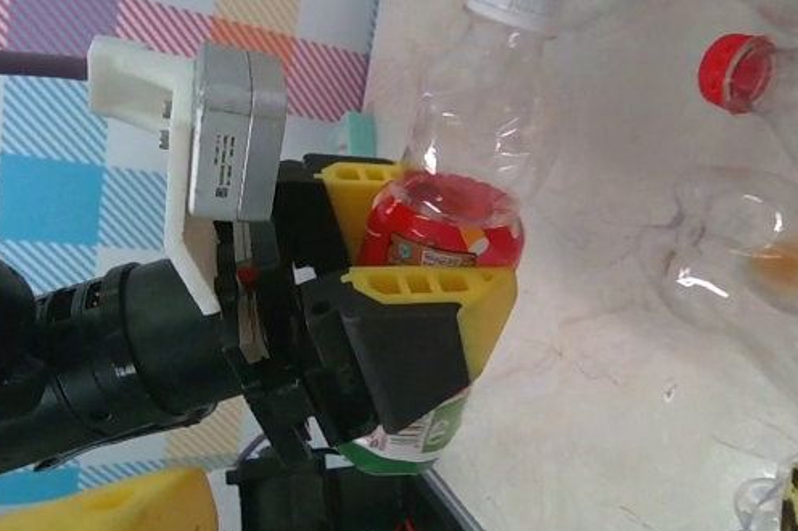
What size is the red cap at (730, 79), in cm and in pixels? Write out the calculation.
Physical size ~ 2.9 cm
Opposite edges: (719, 106), (750, 36)
Apparent size = sqrt((750 - 719)**2 + (106 - 36)**2) = 77 px
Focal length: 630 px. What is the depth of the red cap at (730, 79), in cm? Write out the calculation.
Depth = focal length * physical size / apparent size = 630 * 2.9 / 77 = 23.7 cm
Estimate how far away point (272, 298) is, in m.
0.210
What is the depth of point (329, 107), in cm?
75.6
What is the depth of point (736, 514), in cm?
28.2
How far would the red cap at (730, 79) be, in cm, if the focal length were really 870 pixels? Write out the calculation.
Depth = focal length * physical size / apparent size = 870 * 2.9 / 77 = 32.8 cm
